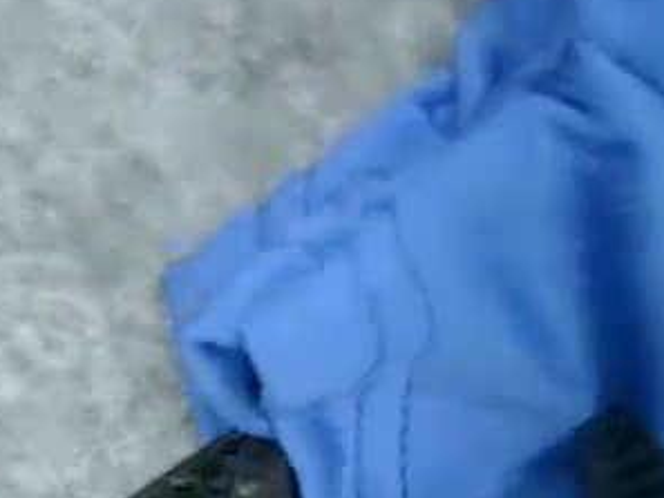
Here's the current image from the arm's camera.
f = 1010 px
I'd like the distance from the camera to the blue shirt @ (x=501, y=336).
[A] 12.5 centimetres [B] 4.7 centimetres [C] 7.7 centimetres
[A] 12.5 centimetres
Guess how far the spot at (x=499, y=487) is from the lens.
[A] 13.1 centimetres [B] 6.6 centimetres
[A] 13.1 centimetres
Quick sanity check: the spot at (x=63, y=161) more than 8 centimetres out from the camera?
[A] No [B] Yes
[B] Yes
